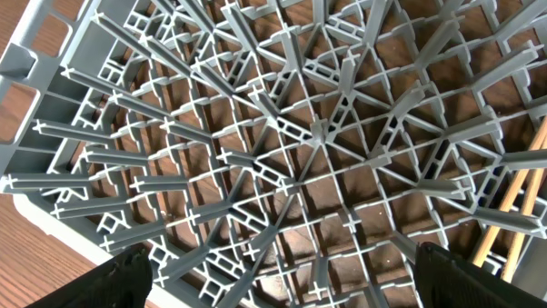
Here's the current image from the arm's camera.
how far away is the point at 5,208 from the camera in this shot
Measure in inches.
14.4in.

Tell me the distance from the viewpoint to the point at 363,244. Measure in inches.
11.1in.

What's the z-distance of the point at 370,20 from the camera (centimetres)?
24.1cm.

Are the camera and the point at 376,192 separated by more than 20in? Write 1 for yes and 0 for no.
0

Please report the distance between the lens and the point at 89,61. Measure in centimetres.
32.5cm.

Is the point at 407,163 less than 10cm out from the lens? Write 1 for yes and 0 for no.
0

